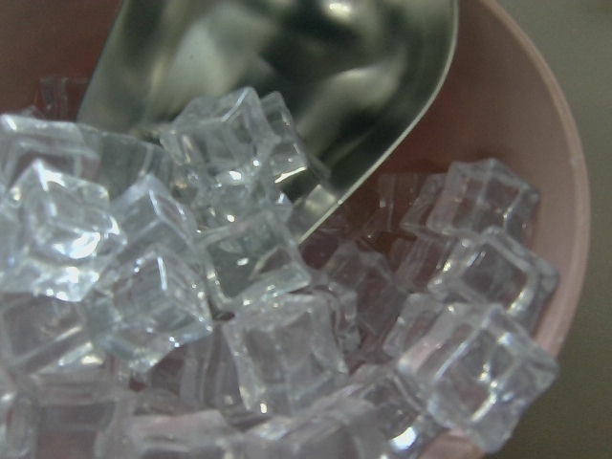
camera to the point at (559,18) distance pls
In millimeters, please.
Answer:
roughly 279 mm
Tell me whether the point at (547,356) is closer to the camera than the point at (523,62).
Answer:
yes
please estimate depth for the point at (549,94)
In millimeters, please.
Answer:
roughly 149 mm
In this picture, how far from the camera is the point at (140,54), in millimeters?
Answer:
roughly 136 mm
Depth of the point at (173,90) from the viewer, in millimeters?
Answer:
roughly 145 mm
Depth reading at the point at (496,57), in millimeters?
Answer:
roughly 162 mm
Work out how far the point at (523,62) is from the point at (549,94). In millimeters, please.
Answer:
roughly 16 mm
